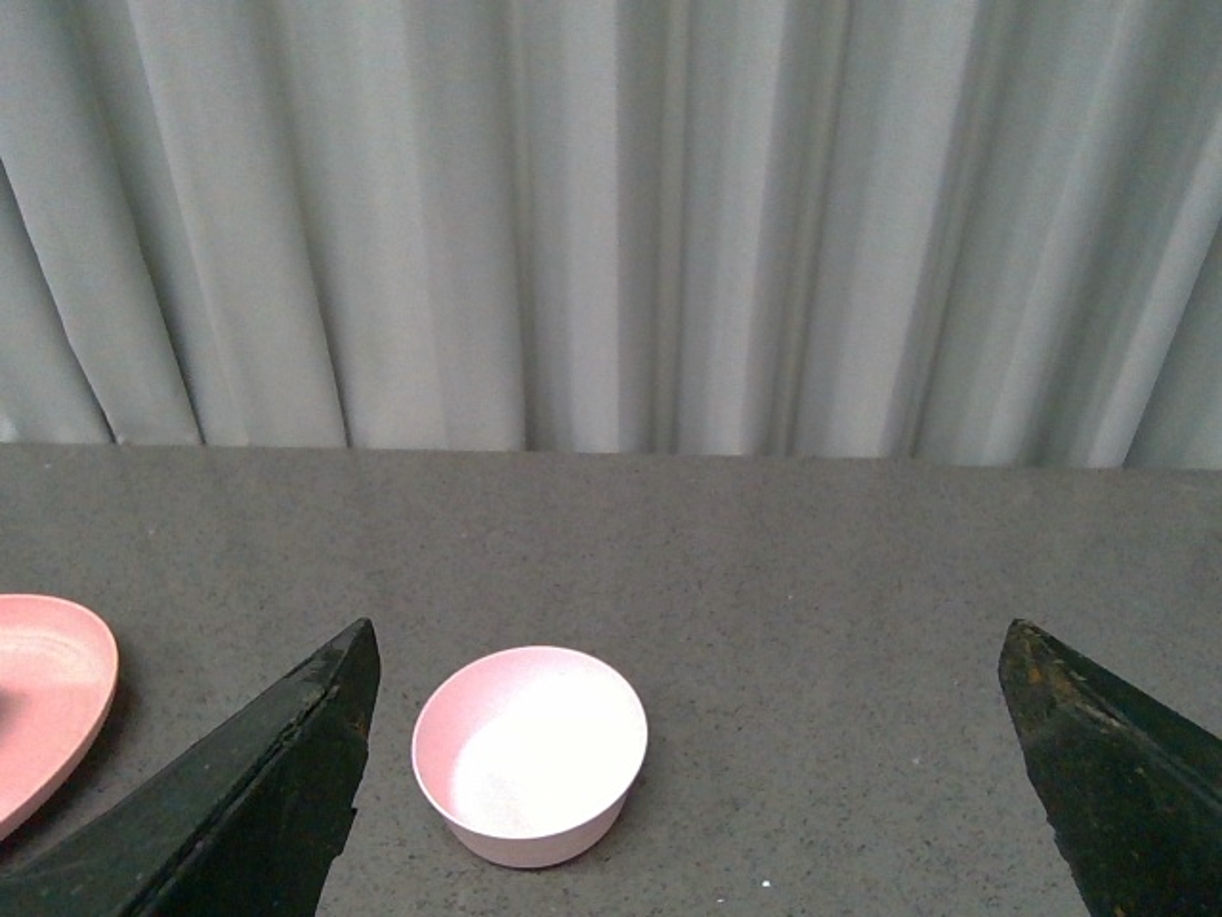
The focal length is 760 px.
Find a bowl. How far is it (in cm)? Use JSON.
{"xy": [529, 749], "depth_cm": 43.8}
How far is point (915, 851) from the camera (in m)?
0.386
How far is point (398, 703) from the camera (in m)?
0.476
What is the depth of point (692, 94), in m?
0.619
